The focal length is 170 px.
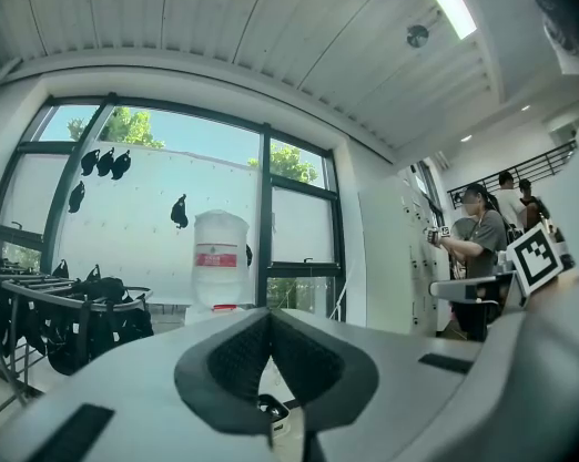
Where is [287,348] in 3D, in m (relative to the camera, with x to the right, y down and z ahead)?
(0.001, 0.070, 0.090)

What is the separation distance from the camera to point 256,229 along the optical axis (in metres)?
1.41

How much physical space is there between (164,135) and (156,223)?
0.85m

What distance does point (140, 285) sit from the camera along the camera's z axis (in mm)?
894

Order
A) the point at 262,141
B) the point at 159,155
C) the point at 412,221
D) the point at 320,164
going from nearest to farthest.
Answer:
the point at 159,155, the point at 412,221, the point at 262,141, the point at 320,164

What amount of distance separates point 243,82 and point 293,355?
192.1 cm

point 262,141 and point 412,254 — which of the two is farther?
point 262,141

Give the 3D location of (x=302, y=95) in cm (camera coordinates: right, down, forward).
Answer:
(17.9, -146.3, 151.5)

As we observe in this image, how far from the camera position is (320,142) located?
1.96 meters

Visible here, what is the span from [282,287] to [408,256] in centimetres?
109.7

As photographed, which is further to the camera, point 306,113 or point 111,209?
point 306,113

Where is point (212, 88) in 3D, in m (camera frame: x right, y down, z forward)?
(-0.668, -1.319, 1.128)

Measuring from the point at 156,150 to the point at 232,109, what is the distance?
85.9cm

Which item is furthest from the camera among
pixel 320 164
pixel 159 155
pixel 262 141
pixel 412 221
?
pixel 320 164

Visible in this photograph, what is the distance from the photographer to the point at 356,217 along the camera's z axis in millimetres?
1692

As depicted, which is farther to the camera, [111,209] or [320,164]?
[320,164]

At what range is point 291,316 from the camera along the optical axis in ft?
0.33

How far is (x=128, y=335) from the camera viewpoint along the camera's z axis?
0.38 meters

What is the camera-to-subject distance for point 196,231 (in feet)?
2.29

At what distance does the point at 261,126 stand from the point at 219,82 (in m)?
0.64

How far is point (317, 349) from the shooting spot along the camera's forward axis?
7.1 centimetres

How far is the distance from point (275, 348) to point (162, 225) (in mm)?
1339

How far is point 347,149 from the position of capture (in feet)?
6.08
